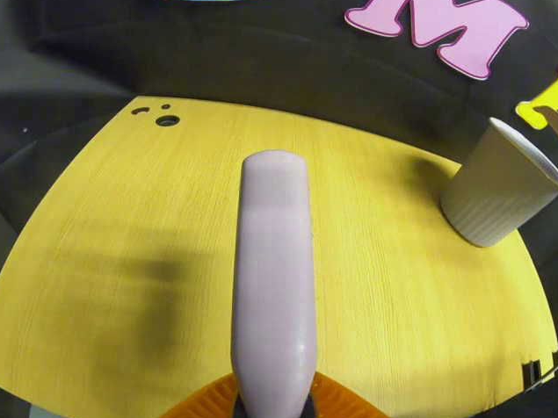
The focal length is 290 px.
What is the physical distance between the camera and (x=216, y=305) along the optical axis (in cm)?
30.5

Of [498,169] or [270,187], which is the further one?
[498,169]

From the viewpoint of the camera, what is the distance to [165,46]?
45.4 centimetres

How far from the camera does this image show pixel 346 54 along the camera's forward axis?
0.472m

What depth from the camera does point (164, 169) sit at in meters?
0.448

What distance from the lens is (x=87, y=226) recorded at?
1.112 feet

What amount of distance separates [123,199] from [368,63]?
21.08 inches

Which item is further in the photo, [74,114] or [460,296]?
[74,114]

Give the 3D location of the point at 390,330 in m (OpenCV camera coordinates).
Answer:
(0.154, 0.182, 0.326)

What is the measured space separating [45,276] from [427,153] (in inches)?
35.73

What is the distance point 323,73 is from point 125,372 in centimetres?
66.0

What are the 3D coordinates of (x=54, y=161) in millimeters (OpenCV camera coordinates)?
(-596, -173, 572)

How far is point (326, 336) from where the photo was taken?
305 millimetres

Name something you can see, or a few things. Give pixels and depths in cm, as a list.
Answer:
- broom (273,275): 10.9 cm
- yellow desk (131,275): 30.5 cm
- bin (500,187): 39.2 cm

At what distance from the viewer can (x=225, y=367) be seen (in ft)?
0.831

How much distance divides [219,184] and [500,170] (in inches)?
19.52

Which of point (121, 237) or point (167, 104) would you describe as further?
point (167, 104)

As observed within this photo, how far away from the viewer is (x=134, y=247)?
334 millimetres
